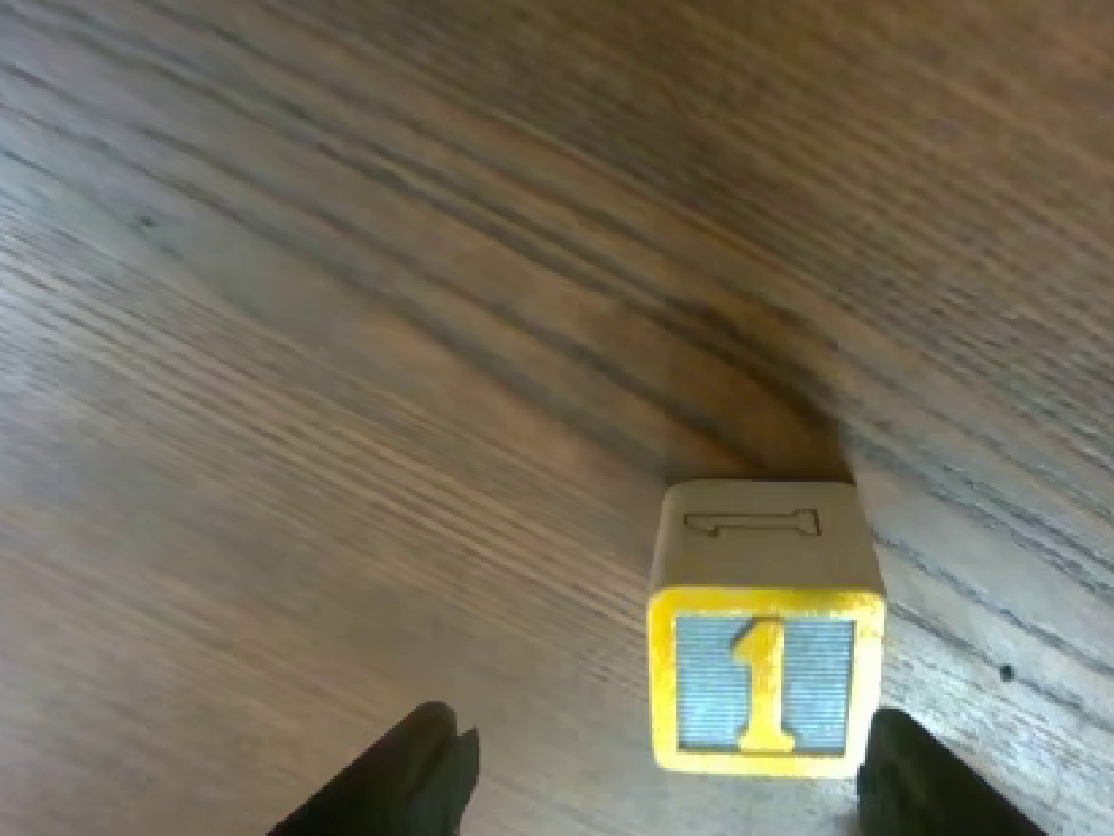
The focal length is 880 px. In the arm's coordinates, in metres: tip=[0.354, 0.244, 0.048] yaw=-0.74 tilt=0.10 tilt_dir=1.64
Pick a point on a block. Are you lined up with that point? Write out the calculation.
Block: pixel (769, 607)
Where the gripper would land: (669, 636)
Offset right in the image: about 0.013 m
Offset up in the image: about 0.005 m
Image right, in the arm's axes = (cos(yaw), sin(yaw)) = (cos(-0.74), sin(-0.74)) = (0.738, -0.674)
Image up, in the arm's axes = (-sin(yaw), cos(yaw)) = (0.674, 0.738)
Move = offset right * image right + offset up * image up = 0.013 * (0.738, -0.674) + 0.005 * (0.674, 0.738) = (0.013, -0.005) m
New position = tip + move = (0.354, 0.244) + (0.013, -0.005) = (0.367, 0.239) m
Length of the move = sqrt(0.013^2 + (-0.005)^2) = 0.014 m
Lined up (within 0.02 m)? 0.014 < 0.02, so yes
